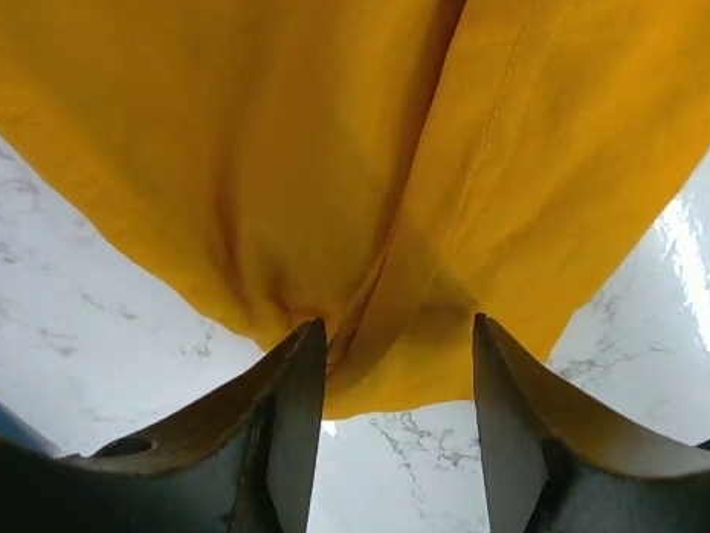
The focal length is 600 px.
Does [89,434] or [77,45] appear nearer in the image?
[77,45]

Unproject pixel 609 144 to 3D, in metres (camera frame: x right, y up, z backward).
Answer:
(0.062, 0.030, -0.141)

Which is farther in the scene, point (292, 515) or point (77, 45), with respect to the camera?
point (77, 45)

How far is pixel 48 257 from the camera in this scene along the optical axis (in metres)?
0.165

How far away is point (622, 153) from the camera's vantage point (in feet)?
0.466

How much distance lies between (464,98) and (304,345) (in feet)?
0.211

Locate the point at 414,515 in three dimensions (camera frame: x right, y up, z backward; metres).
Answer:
(0.024, -0.101, -0.243)

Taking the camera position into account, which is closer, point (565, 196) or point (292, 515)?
point (292, 515)

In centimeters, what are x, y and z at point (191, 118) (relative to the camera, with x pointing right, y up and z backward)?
(-3.8, 3.5, -14.2)

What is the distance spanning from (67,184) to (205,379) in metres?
0.075

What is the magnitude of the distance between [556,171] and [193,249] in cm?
9.4

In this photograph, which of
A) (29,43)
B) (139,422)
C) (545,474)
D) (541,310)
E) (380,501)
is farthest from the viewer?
(380,501)

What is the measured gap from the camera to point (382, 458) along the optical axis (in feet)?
0.727

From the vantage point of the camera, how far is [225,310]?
16.8 centimetres

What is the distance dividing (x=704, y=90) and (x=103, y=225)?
148mm

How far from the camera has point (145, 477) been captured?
0.047 m

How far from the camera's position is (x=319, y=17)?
4.94 inches

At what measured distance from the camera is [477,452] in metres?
0.224

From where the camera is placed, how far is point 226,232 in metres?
0.156

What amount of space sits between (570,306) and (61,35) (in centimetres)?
14.6

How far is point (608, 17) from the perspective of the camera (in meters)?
0.123

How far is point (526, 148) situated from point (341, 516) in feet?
0.554

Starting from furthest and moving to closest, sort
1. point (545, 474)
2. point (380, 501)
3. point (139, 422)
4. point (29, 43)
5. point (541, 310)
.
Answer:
1. point (380, 501)
2. point (139, 422)
3. point (541, 310)
4. point (29, 43)
5. point (545, 474)
